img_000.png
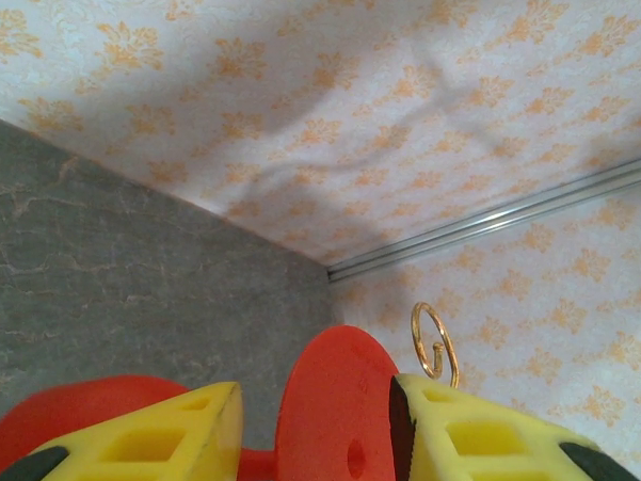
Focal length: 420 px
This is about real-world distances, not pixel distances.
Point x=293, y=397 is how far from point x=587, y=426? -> 74.3 cm
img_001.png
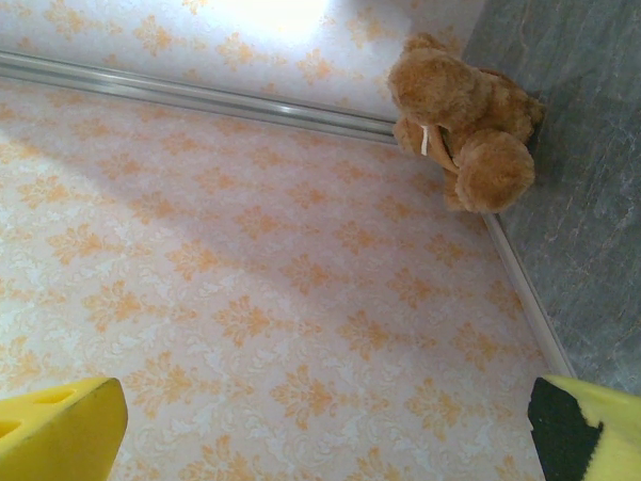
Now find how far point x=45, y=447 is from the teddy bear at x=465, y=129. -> 44.4 cm
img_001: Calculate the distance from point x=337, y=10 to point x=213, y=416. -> 55.5 cm
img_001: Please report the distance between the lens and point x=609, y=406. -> 7.3 cm
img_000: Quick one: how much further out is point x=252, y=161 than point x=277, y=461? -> 45.7 cm
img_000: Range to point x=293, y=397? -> 9.3 cm
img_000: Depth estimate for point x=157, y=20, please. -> 34.2 cm
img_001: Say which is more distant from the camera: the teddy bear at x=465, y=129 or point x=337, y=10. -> point x=337, y=10
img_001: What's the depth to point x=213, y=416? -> 34.1 cm
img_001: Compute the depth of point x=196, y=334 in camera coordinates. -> 39.0 cm
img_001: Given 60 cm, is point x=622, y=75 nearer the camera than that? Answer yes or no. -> yes
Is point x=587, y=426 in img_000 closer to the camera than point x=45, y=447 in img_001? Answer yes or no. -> no
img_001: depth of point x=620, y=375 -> 30.9 cm
